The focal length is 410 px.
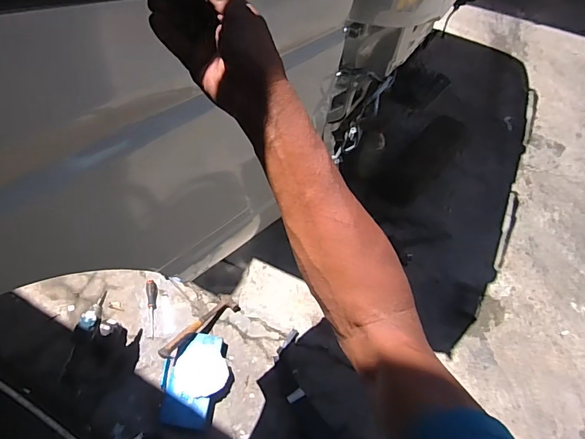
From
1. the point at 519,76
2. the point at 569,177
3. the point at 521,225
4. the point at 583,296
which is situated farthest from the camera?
the point at 519,76

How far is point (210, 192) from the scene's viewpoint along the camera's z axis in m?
1.500

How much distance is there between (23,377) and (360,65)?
4.624 feet

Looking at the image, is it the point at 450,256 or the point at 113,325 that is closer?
the point at 113,325

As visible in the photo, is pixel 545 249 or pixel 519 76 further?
pixel 519 76

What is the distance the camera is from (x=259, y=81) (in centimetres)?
35.7

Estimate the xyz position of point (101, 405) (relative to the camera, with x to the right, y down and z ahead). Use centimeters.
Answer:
(-62.6, 61.0, 130.5)

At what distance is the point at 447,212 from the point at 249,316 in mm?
941

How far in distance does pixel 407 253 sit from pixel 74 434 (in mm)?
1348

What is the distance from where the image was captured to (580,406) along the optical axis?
1388mm

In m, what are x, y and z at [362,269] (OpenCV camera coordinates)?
(0.063, 0.045, 0.383)

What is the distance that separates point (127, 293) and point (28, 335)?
0.354 metres

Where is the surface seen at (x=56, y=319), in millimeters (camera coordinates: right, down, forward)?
(-875, 371, 1459)

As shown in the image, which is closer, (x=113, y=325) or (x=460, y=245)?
(x=113, y=325)

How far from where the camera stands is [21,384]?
1.293 meters

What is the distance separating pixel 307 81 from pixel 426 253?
39.79 inches

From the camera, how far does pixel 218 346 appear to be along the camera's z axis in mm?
1403

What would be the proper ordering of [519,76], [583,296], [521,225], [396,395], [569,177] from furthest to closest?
[519,76] > [569,177] > [521,225] > [583,296] > [396,395]

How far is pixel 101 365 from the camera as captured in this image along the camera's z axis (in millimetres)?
1367

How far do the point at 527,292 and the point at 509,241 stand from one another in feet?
0.762

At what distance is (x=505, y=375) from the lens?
1450 mm

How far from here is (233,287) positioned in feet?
5.176

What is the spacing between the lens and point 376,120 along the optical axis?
5.464 feet
